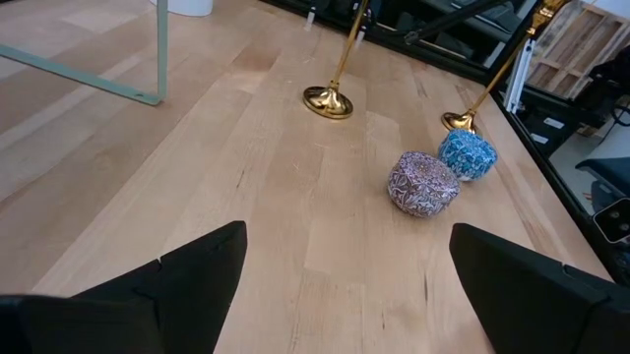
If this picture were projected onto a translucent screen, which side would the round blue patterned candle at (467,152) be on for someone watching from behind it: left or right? left
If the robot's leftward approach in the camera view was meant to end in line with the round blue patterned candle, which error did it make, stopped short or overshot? overshot
